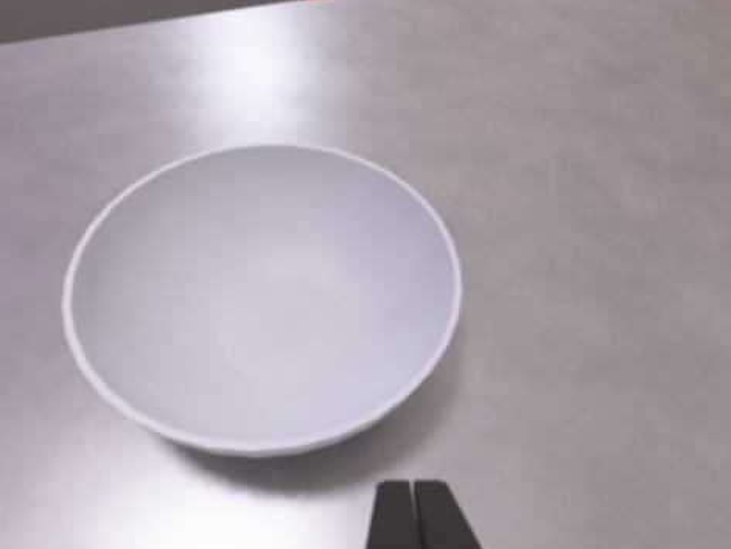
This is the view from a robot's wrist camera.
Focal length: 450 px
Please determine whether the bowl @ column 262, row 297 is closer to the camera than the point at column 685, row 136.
Yes.

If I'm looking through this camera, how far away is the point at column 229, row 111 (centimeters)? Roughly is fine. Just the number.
40

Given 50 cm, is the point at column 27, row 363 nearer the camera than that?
Yes.

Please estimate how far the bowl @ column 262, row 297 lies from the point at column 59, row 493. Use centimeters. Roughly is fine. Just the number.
13

